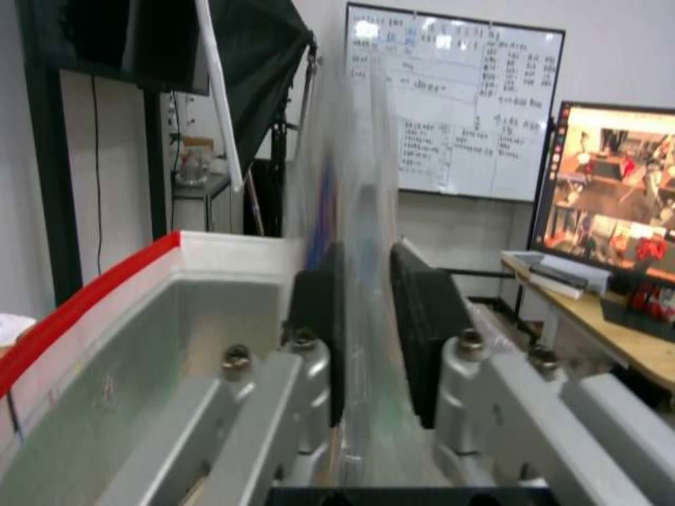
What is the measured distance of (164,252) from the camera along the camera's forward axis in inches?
9.98

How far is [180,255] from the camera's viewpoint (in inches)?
10.41

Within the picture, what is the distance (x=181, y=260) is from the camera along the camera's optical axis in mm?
263

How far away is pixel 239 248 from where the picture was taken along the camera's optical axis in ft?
0.93

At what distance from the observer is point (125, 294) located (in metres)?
0.21

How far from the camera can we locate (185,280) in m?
0.26

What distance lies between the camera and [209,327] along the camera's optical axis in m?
0.28

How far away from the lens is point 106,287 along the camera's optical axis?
197 millimetres

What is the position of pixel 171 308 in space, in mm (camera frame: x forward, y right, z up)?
(253, -123, -28)

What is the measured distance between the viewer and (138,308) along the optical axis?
0.703 feet

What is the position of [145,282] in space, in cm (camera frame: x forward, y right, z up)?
(22.3, -12.6, -1.2)

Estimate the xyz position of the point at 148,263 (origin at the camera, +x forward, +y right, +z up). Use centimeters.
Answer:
(23.2, -12.9, -0.3)

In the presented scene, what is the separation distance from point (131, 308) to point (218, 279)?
0.07 m
